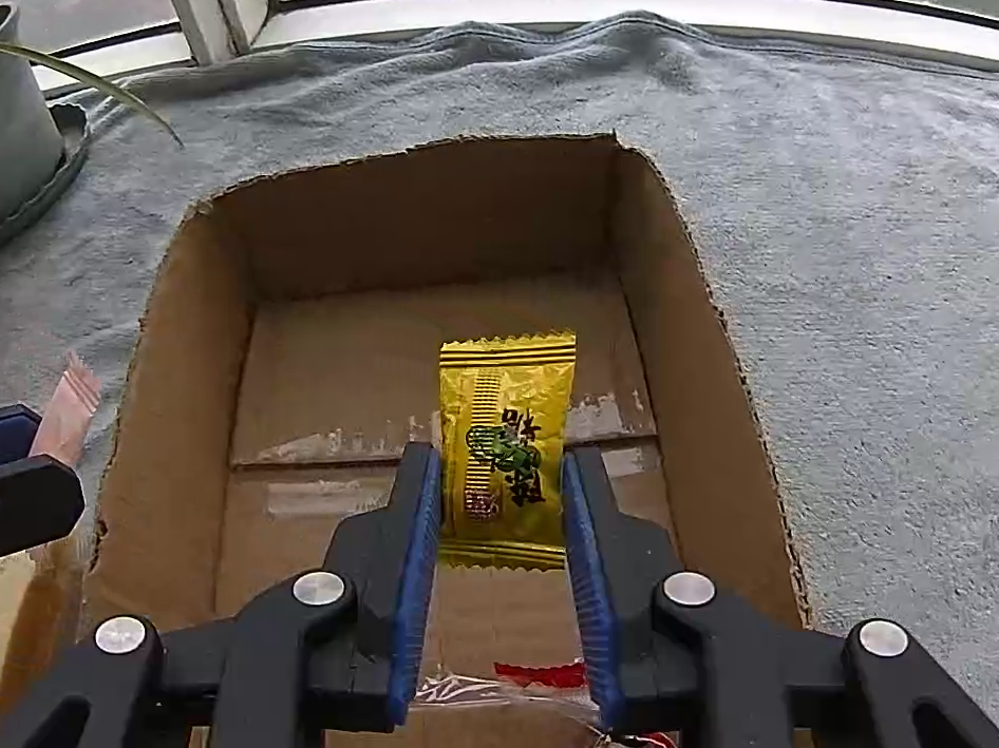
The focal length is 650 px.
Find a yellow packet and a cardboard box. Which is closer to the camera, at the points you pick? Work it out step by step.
Yellow packet: at (504, 392), depth ≈ 12.3 cm
Cardboard box: at (305, 303), depth ≈ 26.3 cm
Comparison: 12.3 < 26.3
Answer: yellow packet
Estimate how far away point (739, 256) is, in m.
0.27
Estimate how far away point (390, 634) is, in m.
0.07
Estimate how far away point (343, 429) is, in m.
0.23
